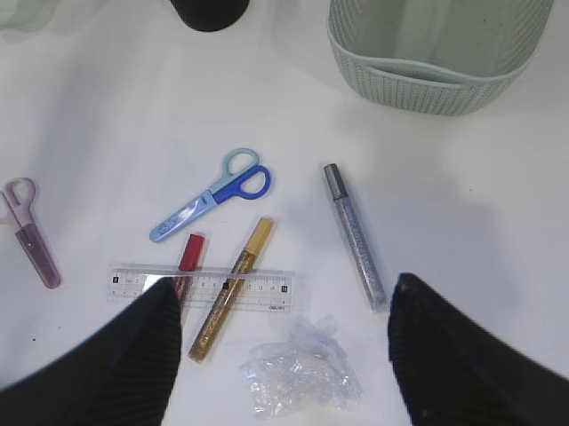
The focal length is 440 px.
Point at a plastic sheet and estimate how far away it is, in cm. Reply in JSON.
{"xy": [302, 374], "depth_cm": 34.9}
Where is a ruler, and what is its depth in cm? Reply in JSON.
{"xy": [200, 286], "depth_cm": 37.4}
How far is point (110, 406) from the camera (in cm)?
7.5
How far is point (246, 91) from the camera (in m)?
0.428
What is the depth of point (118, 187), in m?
0.426
